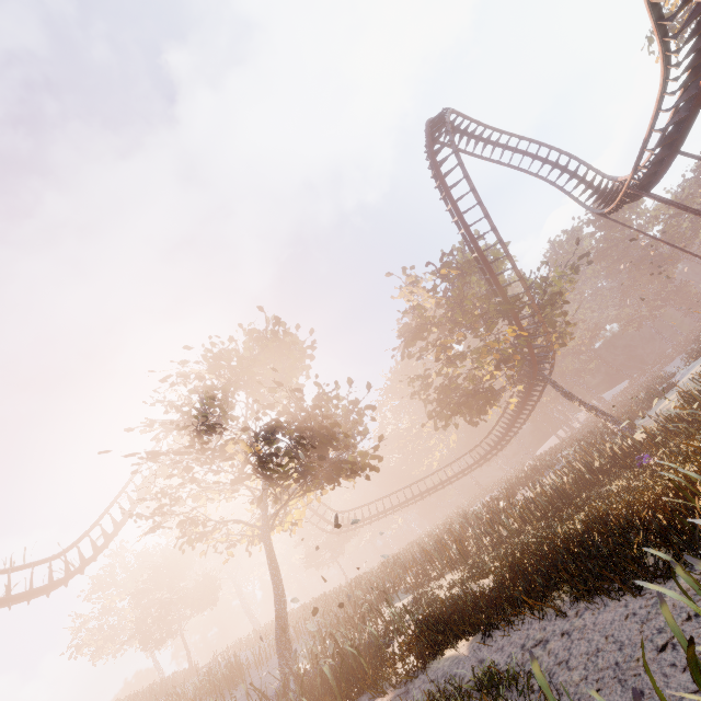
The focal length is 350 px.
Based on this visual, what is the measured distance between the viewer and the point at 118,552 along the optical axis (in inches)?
2009

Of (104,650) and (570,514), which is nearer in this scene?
(570,514)

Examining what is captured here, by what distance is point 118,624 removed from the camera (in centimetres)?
4419

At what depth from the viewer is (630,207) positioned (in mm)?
62750

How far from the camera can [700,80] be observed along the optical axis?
504 inches

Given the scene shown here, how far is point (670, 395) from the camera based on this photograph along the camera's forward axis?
93.8 feet

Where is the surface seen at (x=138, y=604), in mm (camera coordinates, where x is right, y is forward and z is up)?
(-22203, 36719, -26564)

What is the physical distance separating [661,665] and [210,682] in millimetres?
24939

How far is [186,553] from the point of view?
4062 centimetres

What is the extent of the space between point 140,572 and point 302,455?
50865 mm

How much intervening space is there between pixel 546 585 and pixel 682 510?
126 inches

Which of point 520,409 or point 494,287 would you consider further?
point 520,409

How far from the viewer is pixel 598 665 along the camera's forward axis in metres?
4.30

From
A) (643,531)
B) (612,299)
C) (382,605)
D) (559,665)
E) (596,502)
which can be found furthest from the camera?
(612,299)

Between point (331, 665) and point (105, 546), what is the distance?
58.9 ft

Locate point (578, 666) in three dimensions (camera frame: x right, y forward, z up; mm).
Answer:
(2952, 4531, -4085)

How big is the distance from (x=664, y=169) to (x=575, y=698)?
20.7m

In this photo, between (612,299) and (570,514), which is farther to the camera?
(612,299)

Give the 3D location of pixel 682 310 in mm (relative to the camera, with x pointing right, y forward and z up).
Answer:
(74097, 78125, 8911)

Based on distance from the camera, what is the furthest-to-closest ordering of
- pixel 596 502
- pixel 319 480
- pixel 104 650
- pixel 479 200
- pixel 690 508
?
pixel 104 650 → pixel 479 200 → pixel 319 480 → pixel 596 502 → pixel 690 508

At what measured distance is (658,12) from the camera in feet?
31.2

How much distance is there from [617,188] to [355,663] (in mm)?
29638

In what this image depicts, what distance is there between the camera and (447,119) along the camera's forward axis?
74.0ft
